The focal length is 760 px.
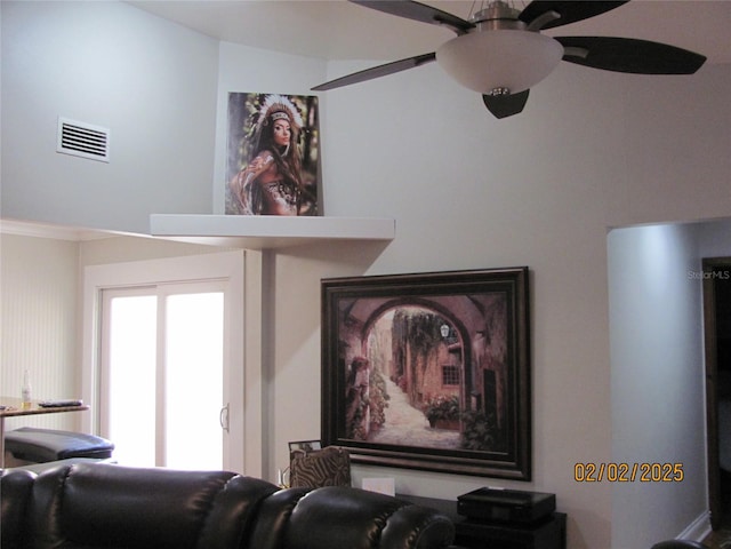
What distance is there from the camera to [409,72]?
4336mm

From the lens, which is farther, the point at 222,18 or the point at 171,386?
the point at 171,386

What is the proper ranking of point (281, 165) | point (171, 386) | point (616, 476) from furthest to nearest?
1. point (171, 386)
2. point (281, 165)
3. point (616, 476)

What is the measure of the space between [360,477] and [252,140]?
6.72 feet

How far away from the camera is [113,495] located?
9.02 feet

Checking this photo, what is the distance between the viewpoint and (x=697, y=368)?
17.9ft

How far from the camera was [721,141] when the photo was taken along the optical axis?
3379mm

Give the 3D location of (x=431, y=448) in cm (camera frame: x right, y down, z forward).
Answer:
(35, 94, 410)

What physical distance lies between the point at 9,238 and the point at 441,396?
13.6 feet

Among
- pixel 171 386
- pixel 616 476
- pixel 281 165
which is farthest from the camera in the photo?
pixel 171 386

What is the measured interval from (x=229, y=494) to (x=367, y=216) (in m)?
2.18

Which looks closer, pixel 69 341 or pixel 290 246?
pixel 290 246

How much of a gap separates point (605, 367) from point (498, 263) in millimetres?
758

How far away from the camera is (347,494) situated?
7.86 ft

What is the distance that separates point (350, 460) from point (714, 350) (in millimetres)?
2886

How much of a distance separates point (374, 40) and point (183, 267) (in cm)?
235

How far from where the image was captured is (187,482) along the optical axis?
270cm

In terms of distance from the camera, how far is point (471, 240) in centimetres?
408

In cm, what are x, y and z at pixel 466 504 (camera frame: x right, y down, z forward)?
(48, 109, 360)

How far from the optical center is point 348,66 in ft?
14.9

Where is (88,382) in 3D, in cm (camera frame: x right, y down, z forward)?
(-230, 90, 632)

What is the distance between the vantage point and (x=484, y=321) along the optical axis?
3957 millimetres
